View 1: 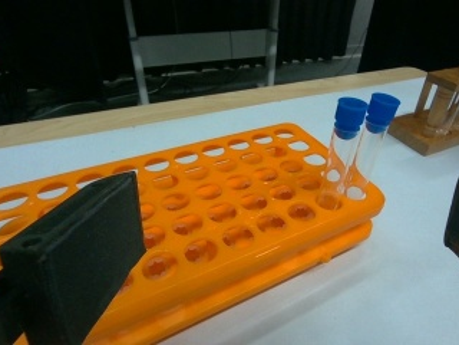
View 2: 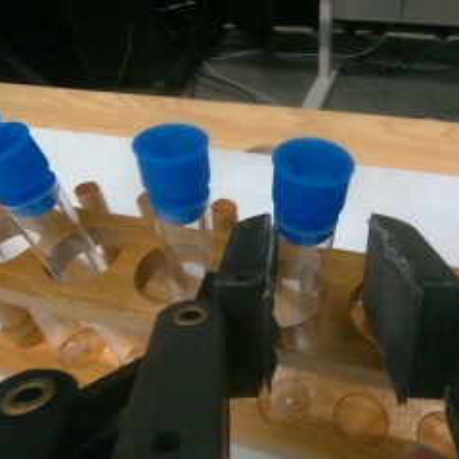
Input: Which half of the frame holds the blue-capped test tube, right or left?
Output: Right
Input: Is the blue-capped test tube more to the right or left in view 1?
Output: Right
